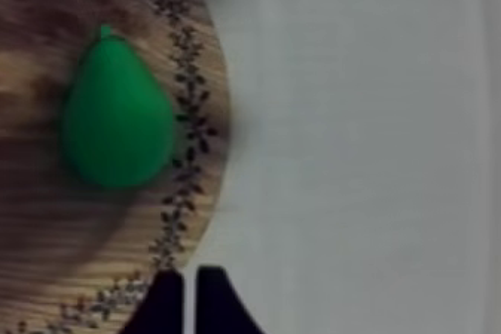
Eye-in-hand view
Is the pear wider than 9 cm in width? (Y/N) N
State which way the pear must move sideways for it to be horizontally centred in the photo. right
